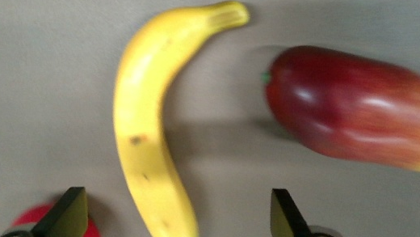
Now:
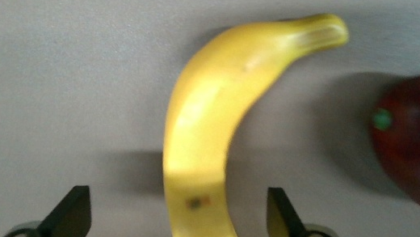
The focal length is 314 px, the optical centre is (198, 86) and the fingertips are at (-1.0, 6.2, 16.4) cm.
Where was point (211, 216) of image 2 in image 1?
[148, 150]
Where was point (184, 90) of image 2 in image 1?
[127, 57]
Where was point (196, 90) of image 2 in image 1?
[135, 57]
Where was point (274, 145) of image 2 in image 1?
[202, 100]
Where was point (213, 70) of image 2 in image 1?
[147, 42]
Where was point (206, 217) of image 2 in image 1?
[145, 151]
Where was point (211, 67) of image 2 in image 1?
[146, 40]
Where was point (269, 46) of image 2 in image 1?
[188, 24]
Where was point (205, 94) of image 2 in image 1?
[142, 60]
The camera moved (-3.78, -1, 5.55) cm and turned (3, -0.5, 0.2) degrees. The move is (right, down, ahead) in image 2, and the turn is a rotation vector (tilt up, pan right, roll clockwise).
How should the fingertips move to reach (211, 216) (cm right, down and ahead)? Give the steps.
Same point in image 1: (148, 150)
Lens distortion: small
Corrected for the turn = (148, 150) rotated by (-3, 0.5, -0.2) degrees = (150, 167)
Shift in x = 150 − 211 = -61 px
Pixels from centre = 150 − 198 = -48 px
Depth = (focal length × move right − pixels from centre × move ahead) / shift = (314 × (-3.78) − (-48) × 5.55) / (-61) = (-1186.92 − (-266.4)) / (-61) = -920.52 / (-61) = 15.1 cm
Right of the camera = (x − centre x) × depth / focal length = (211 − 198) × 15.1 / 314 = 0.6 cm
Down from the camera = (y − centre y) × depth / focal length = (216 − 86) × 15.1 / 314 = 6.3 cm
From the fingertips = (right, down, depth) − fingertips = (0.6, 6.3, 15.1) − (-1.0, 6.2, 16.4) = (1.6, 0.1, -1.3) cm
Between the fingers? yes
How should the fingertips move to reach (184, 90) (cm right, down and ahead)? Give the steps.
Same point in image 1: (127, 57)
Lens distortion: small
Corrected for the turn = (127, 57) rotated by (-3, 0.5, -0.2) degrees = (130, 74)
Shift in x = 130 − 184 = -54 px
Pixels from centre = 130 − 198 = -68 px
Depth = (focal length × move right − pixels from centre × move ahead) / shift = (314 × (-3.78) − (-68) × 5.55) / (-54) = (-1186.92 − (-377.4)) / (-54) = -809.52 / (-54) = 15.0 cm
Right of the camera = (x − centre x) × depth / focal length = (184 − 198) × 15.0 / 314 = -0.7 cm
Down from the camera = (y − centre y) × depth / focal length = (90 − 86) × 15.0 / 314 = 0.2 cm
From the fingertips = (right, down, depth) − fingertips = (-0.7, 0.2, 15.0) − (-1.0, 6.2, 16.4) = (0.3, -6.0, -1.4) cm
Between the fingers? no
